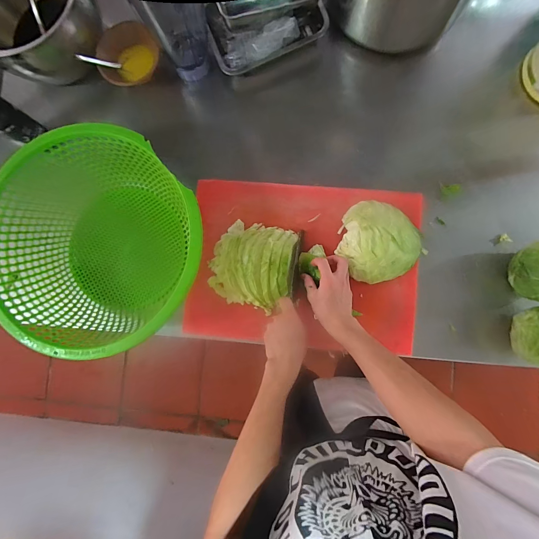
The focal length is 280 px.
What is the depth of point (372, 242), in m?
0.51
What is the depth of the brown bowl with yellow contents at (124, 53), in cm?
65.4
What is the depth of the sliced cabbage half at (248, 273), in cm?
58.7
